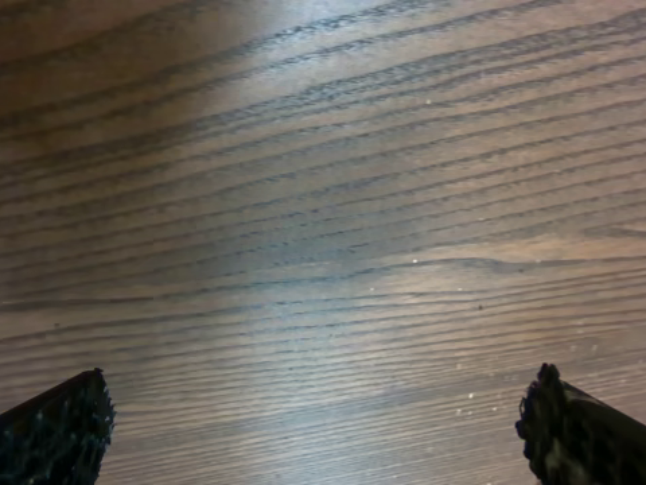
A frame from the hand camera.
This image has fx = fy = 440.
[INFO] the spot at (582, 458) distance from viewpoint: 3.1 in.
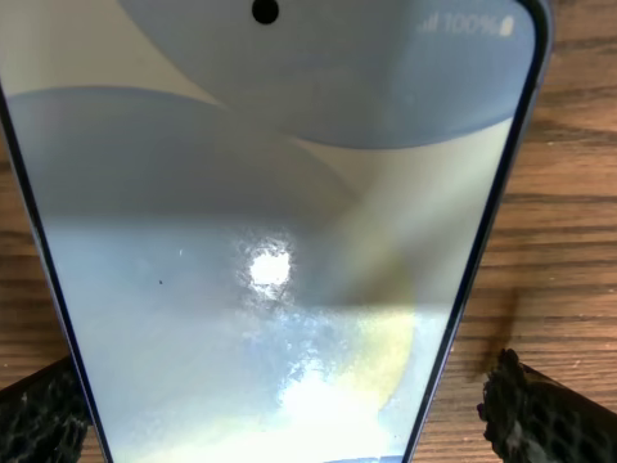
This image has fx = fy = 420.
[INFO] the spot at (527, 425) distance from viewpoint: 3.4 in.
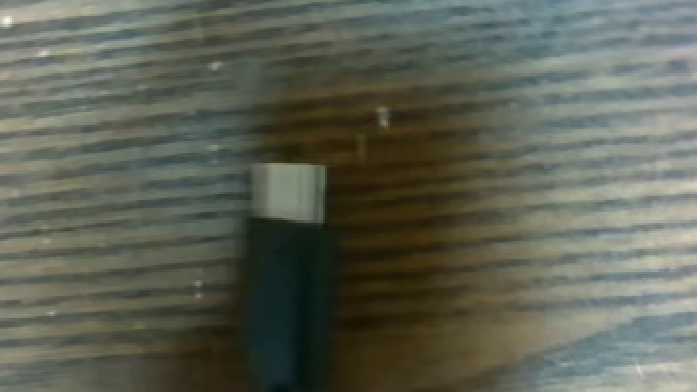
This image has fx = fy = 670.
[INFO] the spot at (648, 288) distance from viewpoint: 3.6 in.
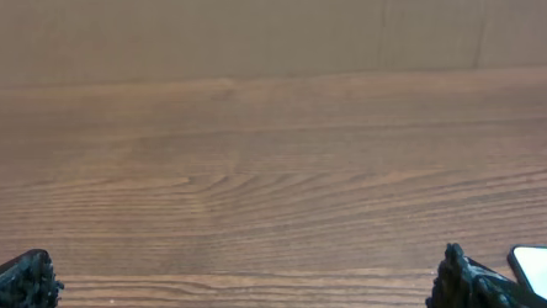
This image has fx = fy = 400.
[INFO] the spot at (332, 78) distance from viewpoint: 23.6 in.
